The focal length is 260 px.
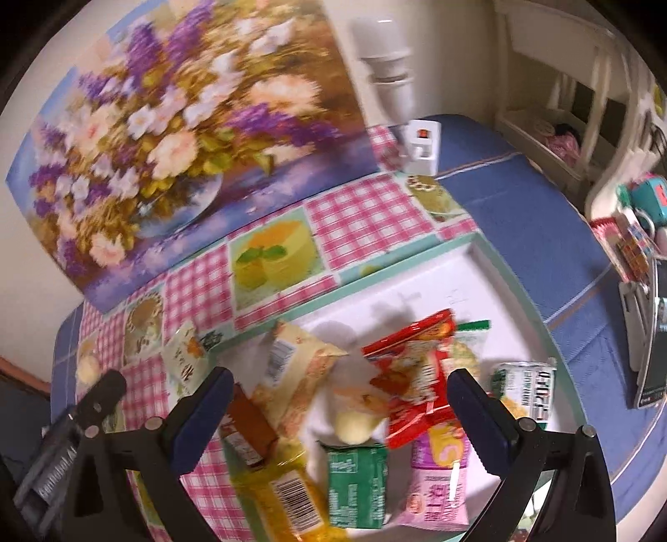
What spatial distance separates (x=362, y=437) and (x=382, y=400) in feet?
0.115

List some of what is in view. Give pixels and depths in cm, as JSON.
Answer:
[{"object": "blue table", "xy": [521, 200], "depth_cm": 25.5}, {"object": "red crinkly packet", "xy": [409, 362], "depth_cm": 15.5}]

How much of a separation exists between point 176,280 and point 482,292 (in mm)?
403

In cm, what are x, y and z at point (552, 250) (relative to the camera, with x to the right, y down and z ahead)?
(24.9, -5.0, 21.7)

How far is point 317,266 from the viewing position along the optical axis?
280 mm

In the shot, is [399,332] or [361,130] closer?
[399,332]

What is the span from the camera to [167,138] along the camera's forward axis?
0.226 m

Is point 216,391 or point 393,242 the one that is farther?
point 393,242

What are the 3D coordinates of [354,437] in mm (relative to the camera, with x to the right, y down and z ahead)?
(13, 108, 171)

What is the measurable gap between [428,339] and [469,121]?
446mm

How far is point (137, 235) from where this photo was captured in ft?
0.978

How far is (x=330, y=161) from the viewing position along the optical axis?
1.006 feet

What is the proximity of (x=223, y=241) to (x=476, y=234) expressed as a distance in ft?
1.075

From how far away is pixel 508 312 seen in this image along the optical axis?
203mm

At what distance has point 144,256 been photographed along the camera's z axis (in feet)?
1.064

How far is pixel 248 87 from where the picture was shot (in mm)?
214

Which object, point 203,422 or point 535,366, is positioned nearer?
point 203,422

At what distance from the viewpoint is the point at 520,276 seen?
21.7 centimetres
